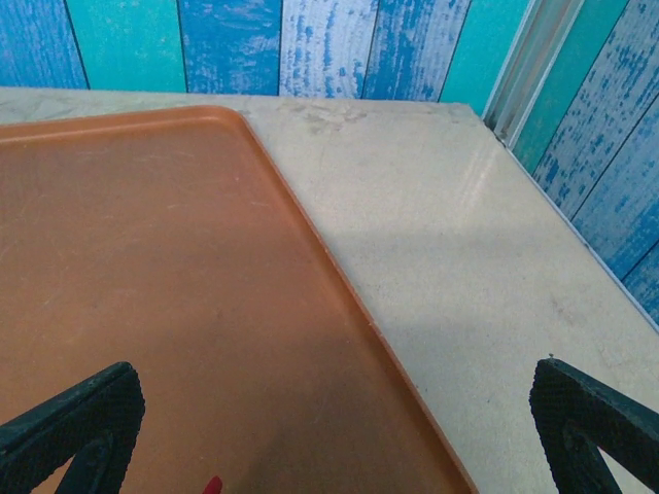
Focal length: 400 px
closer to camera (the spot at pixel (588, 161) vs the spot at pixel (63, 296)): spot at pixel (63, 296)
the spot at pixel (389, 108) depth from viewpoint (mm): 438
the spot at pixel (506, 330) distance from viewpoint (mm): 247
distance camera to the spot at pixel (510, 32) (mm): 433
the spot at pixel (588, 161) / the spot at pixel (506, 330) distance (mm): 240
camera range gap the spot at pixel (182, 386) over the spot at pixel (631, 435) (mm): 129
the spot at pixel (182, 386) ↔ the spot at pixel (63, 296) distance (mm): 89
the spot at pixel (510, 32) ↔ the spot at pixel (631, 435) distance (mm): 475
